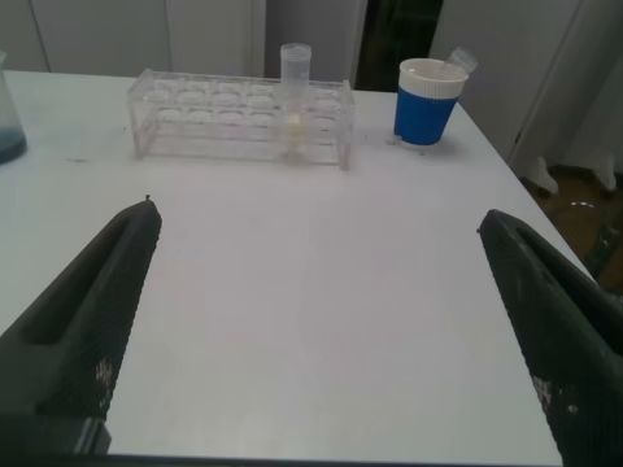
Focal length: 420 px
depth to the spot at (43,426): 5.9 centimetres
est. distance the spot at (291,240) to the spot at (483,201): 21.6 centimetres
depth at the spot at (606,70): 168.2 centimetres
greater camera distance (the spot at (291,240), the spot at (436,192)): the spot at (436,192)
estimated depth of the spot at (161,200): 40.5 centimetres
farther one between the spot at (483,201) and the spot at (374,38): the spot at (374,38)
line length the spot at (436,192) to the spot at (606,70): 168.2 centimetres
